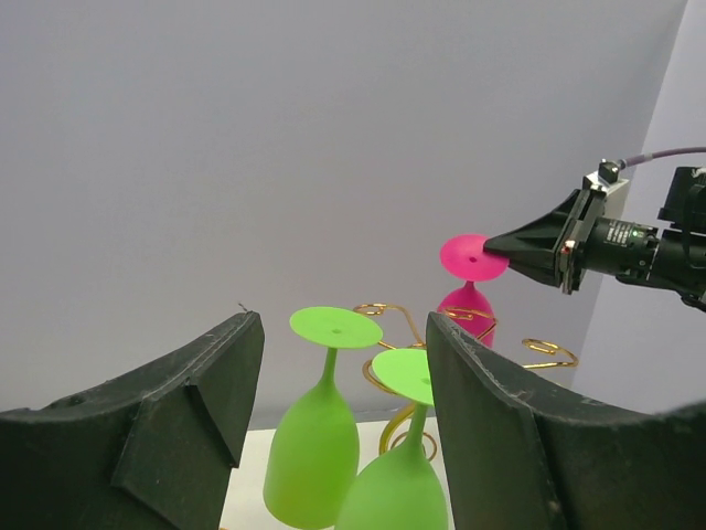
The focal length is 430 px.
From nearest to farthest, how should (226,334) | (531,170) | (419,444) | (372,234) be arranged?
(226,334) < (419,444) < (372,234) < (531,170)

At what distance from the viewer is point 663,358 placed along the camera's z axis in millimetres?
861

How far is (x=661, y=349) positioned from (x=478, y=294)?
61.8 centimetres

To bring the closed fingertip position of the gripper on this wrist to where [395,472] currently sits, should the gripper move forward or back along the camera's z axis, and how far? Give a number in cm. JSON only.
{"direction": "forward", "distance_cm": 12.7}

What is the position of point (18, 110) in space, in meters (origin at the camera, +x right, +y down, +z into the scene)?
(-0.428, -0.199, 0.538)

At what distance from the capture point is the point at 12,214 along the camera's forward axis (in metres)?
0.569

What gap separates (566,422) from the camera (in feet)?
0.160

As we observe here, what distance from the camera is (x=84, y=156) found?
57.7 centimetres

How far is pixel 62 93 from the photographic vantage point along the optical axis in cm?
54.8

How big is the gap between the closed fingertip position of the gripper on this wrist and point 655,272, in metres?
0.379

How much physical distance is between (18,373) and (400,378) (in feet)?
2.125

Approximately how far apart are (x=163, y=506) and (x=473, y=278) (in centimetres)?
41.6

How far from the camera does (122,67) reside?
562 millimetres

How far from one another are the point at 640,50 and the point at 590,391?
742 mm

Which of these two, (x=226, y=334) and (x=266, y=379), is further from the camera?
(x=266, y=379)

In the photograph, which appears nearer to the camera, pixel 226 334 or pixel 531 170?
pixel 226 334

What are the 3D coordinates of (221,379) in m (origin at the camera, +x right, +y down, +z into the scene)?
(-0.033, 0.026, 0.104)

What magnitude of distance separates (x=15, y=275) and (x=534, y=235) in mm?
677

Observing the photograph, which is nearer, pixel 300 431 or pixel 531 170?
pixel 300 431

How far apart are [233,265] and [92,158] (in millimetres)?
244

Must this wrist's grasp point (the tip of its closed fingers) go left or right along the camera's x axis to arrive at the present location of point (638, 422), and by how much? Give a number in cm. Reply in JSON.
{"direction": "right", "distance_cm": 3.1}

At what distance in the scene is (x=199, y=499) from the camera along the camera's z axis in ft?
0.297

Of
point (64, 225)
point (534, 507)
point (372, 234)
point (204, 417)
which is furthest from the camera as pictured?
point (372, 234)

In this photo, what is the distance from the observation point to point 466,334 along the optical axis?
0.118m

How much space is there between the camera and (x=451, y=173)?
783 millimetres

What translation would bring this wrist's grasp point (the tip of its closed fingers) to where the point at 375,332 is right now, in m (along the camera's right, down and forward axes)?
(0.019, 0.034, 0.196)

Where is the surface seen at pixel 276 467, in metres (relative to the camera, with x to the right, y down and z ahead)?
(-0.067, 0.162, 0.351)
